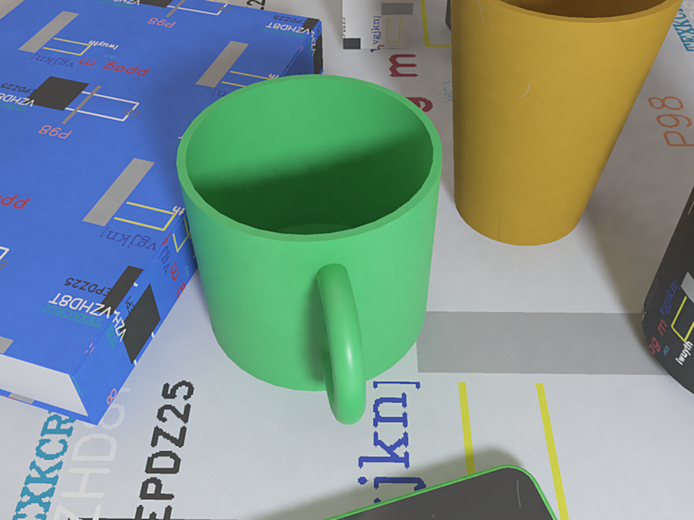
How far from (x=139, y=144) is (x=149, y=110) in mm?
25

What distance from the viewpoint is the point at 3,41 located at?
15.52 inches

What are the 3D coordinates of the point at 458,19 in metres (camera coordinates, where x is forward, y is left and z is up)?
(0.275, -0.040, 0.087)

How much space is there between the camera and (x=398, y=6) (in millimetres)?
426

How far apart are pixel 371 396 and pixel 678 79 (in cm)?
27.0

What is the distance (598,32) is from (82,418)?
8.73 inches

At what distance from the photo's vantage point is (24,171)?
12.69 inches

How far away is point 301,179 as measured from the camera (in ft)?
1.05

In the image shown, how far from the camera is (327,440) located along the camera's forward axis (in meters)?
0.27

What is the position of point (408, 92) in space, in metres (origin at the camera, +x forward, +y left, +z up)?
(0.416, -0.034, 0.092)

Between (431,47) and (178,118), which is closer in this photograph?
(178,118)

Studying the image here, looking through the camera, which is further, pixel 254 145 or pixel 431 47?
pixel 431 47

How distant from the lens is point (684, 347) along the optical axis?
268 millimetres

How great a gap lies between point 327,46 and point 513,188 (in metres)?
0.19

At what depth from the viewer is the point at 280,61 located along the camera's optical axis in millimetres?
379

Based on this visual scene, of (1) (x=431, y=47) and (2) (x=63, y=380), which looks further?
(1) (x=431, y=47)

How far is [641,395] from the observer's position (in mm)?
282

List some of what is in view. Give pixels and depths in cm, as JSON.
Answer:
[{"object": "mug", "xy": [314, 185], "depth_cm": 32.4}]
